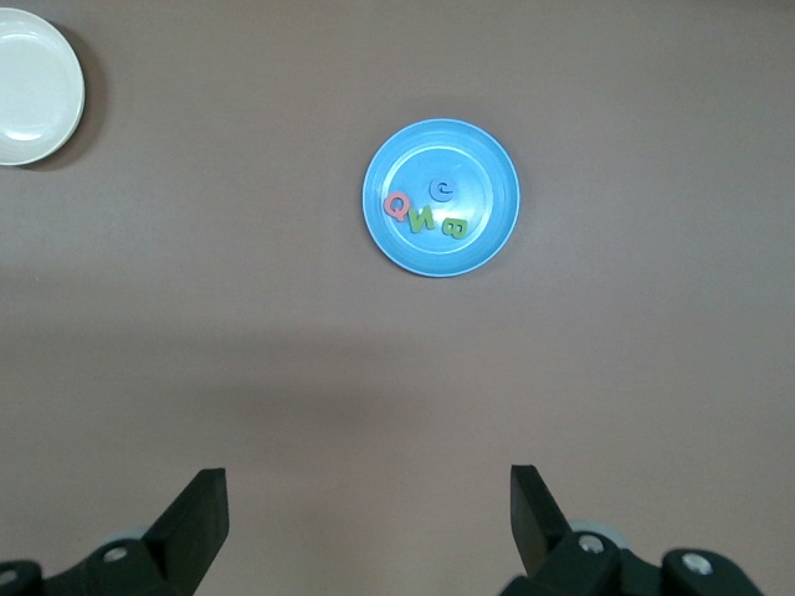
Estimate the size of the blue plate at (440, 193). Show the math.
Actual size ≈ 19.6 cm
Edges: (441, 119), (441, 276)
Size in the image = 276 - 119 = 157 px
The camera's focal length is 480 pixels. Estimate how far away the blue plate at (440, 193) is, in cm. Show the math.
Distance from the camera = focal length * actual size / size in the image = 480 * 19.6 / 157 = 59.9 cm
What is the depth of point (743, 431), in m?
0.63
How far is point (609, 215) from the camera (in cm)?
62.1
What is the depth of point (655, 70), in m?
0.61
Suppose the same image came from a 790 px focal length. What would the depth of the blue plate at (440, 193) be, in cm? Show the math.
Distance from the camera = focal length * actual size / size in the image = 790 * 19.6 / 157 = 98.6 cm
